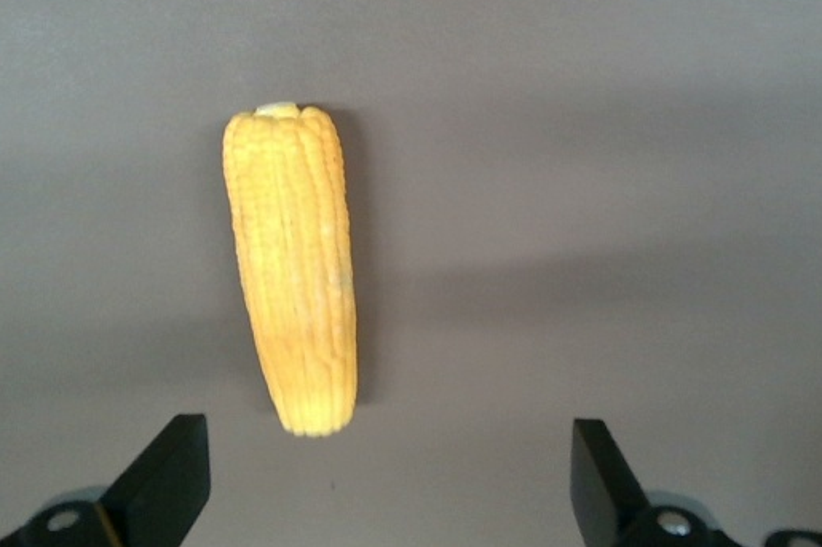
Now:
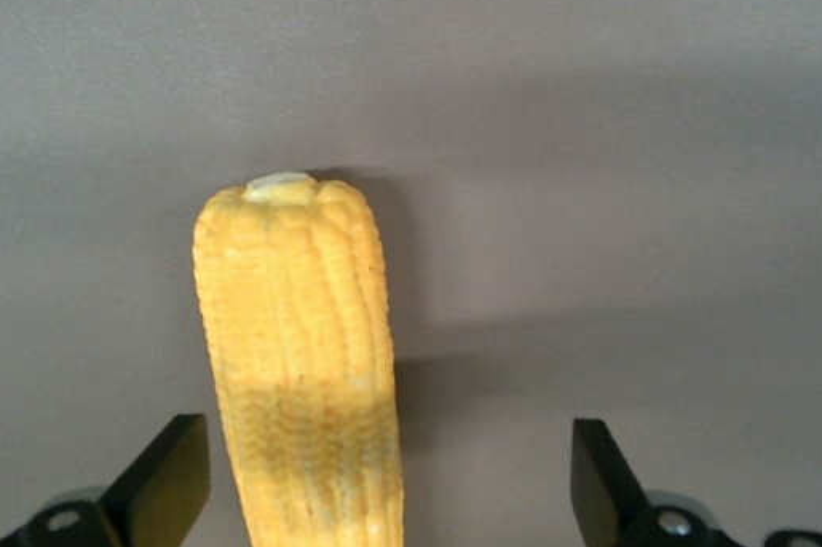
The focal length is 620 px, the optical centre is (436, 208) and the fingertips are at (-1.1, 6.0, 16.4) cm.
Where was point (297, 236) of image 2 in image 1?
[289, 135]
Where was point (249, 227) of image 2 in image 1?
[260, 128]
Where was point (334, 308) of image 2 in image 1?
[311, 180]
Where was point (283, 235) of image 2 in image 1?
[281, 133]
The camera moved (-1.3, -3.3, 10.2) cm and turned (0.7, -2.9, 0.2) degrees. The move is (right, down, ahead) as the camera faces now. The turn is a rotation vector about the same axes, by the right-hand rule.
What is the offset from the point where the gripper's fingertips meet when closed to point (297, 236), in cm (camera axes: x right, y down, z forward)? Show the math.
Same point in image 1: (289, 135)
Lens distortion: small
Without the rotation = (289, 135) rotated by (-0.7, 2.9, -0.2) degrees = (322, 144)
Disparity in y = 144 − 236 = -92 px
Pixels from centre = 144 − 208 = -64 px
Depth = (focal length × move down − pixels from centre × move ahead) ÷ disparity = (620 × (-3.3) − (-64) × 10.2) ÷ (-92) = (-2046 − (-652.8)) ÷ (-92) = -1393.2 ÷ (-92) = 15.1 cm
Right of the camera = (x − centre x) × depth ÷ focal length = (297 − 436) × 15.1 ÷ 620 = -3.4 cm
Down from the camera = (y − centre y) × depth ÷ focal length = (236 − 208) × 15.1 ÷ 620 = 0.7 cm
From the fingertips = (right, down, depth) − fingertips = (-3.4, 0.7, 15.1) − (-1.1, 6.0, 16.4) = (-2.3, -5.3, -1.3) cm
Would closing now pinch that exact spot? no
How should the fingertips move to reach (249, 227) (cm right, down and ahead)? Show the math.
Same point in image 1: (260, 128)
Lens distortion: small
Without the rotation = (260, 128) rotated by (-0.7, 2.9, -0.2) degrees = (293, 137)
Disparity in y = 137 − 227 = -90 px
Pixels from centre = 137 − 208 = -71 px
Depth = (focal length × move down − pixels from centre × move ahead) ÷ disparity = (620 × (-3.3) − (-71) × 10.2) ÷ (-90) = (-2046 − (-724.2)) ÷ (-90) = -1321.8 ÷ (-90) = 14.7 cm
Right of the camera = (x − centre x) × depth ÷ focal length = (249 − 436) × 14.7 ÷ 620 = -4.4 cm
Down from the camera = (y − centre y) × depth ÷ focal length = (227 − 208) × 14.7 ÷ 620 = 0.5 cm
From the fingertips = (right, down, depth) − fingertips = (-4.4, 0.5, 14.7) − (-1.1, 6.0, 16.4) = (-3.3, -5.5, -1.7) cm
Would closing now pinch that exact spot? no
